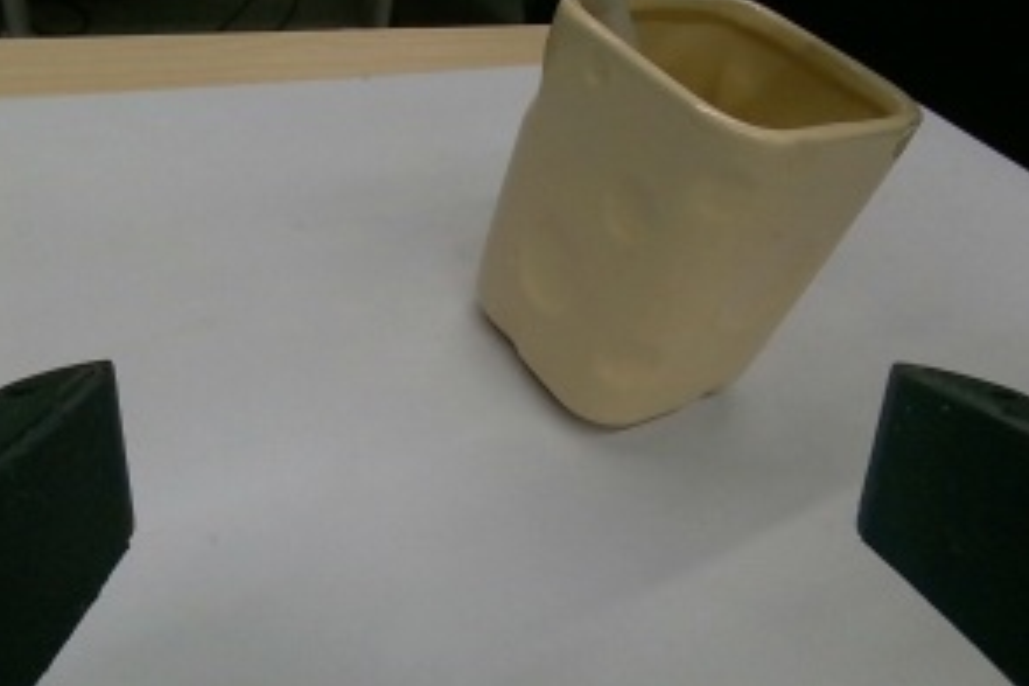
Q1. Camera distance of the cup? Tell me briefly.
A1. From the lens, the cup is about 174mm away.

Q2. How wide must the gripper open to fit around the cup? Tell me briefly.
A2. Measured across, the cup comes to 99mm.

